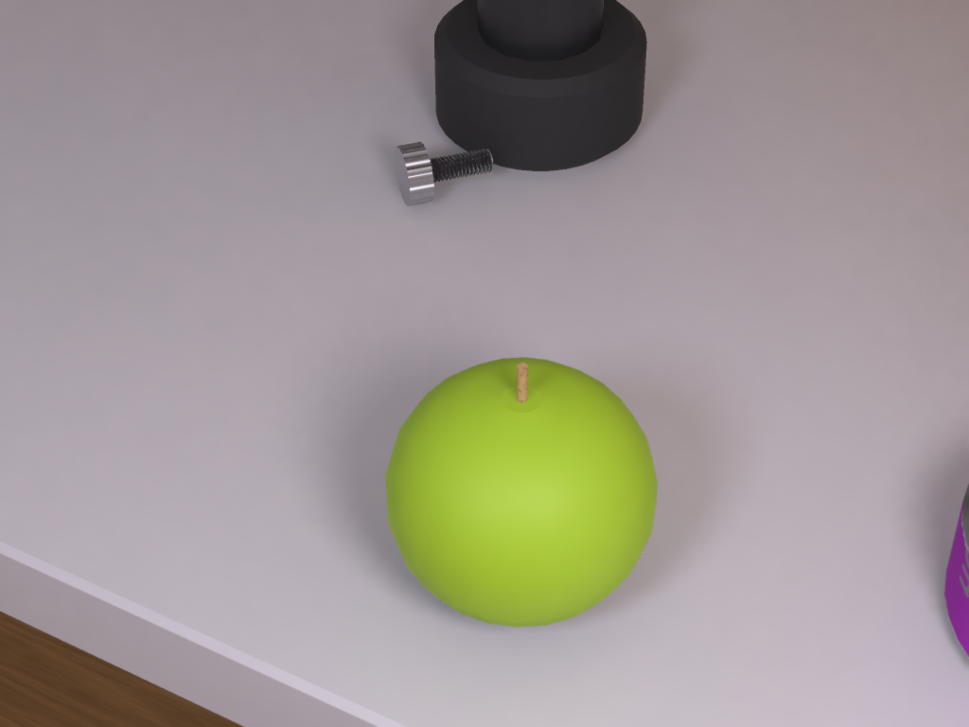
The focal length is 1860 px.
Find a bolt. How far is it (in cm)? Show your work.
Position in the image: (428, 171)
Edges: (396, 177), (492, 159)
Size in pixels = √((492 - 396)² + (177 - 159)²) = 98 px
Real size ≈ 3.1 cm
Distance = focal length × real size / size in pixels = 1860 × 3.1 / 98 = 58.8 cm
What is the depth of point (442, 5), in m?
0.68
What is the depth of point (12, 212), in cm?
58.8
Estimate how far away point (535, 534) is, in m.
0.42
